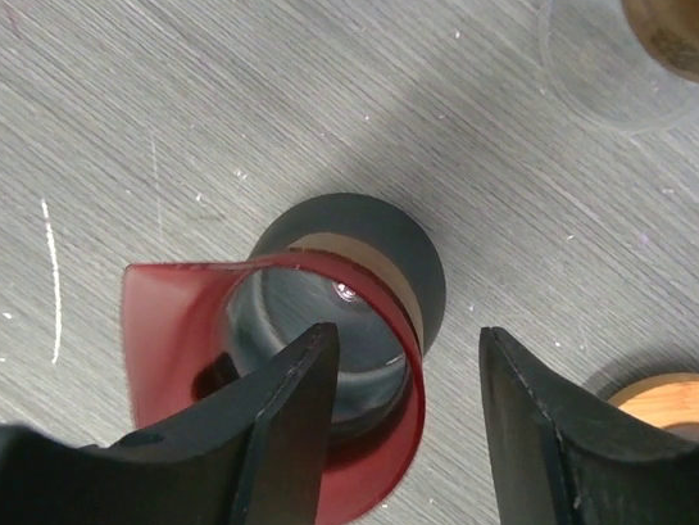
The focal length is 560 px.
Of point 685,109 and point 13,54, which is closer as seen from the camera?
point 685,109

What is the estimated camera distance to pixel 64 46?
262 millimetres

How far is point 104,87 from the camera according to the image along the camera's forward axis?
26.3 centimetres

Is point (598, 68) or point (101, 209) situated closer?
point (598, 68)

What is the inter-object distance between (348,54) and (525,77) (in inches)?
3.07

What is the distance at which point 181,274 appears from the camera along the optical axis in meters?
0.145

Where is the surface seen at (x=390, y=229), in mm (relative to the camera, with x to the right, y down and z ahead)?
(18, -14, 239)

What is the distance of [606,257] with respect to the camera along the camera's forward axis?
24.3cm

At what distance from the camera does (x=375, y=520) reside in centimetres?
27.9

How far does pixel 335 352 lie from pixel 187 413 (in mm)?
62

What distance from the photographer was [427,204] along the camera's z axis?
251mm

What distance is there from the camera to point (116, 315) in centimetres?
28.0

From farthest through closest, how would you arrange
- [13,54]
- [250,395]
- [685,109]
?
1. [13,54]
2. [685,109]
3. [250,395]

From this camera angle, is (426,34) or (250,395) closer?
(250,395)

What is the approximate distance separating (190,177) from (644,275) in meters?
0.214

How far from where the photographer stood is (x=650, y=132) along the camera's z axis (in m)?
0.231

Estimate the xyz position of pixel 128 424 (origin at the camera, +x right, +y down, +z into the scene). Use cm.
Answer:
(-10.8, 8.1, 28.9)

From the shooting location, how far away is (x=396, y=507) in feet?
0.909

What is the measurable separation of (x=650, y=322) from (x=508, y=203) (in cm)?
8.8

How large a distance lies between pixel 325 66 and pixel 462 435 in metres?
0.184

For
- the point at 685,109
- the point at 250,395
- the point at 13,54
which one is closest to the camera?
the point at 250,395

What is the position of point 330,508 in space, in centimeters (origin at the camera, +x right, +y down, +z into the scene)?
(-0.5, 6.8, 15.4)

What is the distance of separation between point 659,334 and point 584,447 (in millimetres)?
215
